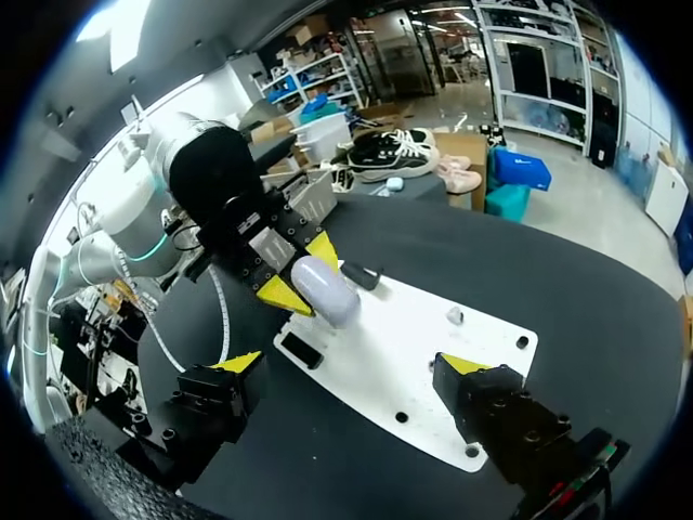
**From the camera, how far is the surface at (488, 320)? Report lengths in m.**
0.217 metres

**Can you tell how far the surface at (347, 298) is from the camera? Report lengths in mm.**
130 millimetres

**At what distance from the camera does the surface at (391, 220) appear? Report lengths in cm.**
38.3 centimetres

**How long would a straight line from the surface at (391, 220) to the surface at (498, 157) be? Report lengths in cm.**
104.4 centimetres

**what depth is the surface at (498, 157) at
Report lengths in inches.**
36.5 inches

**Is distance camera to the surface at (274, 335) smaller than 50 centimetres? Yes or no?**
yes

